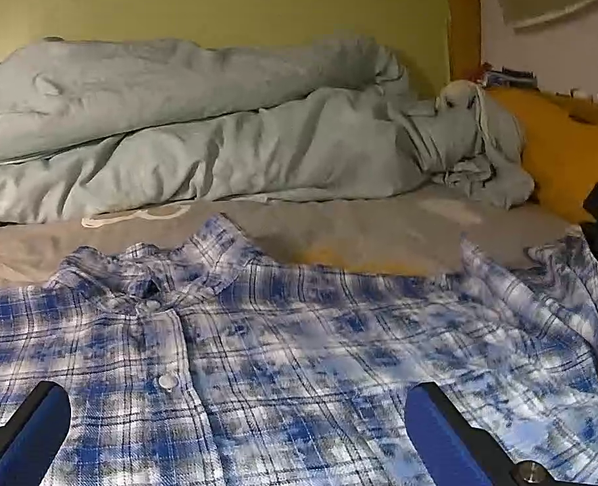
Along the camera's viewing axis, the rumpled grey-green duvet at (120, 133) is 52.3 cm out.
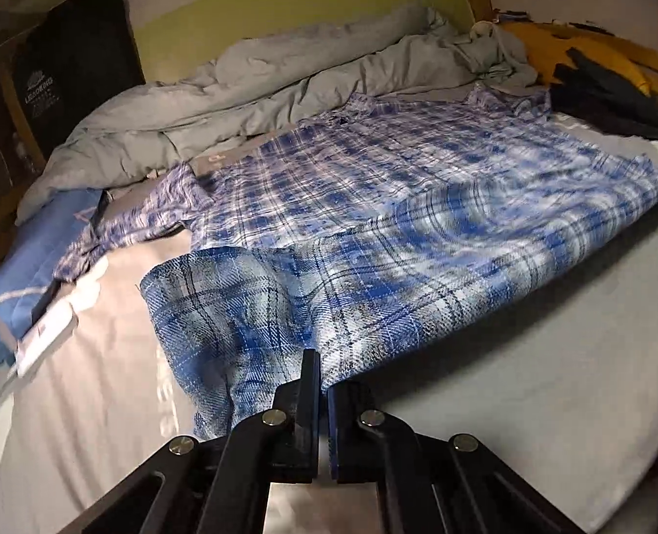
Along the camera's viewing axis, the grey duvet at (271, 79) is 65.2 cm out.
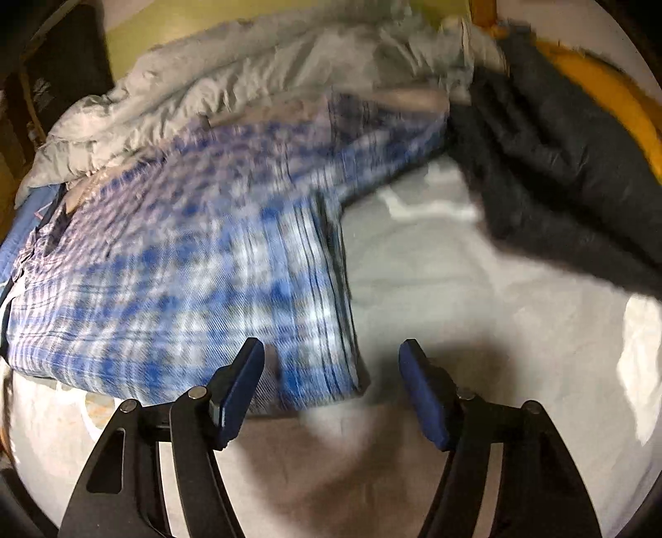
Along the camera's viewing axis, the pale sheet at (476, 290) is 14.4 cm out.
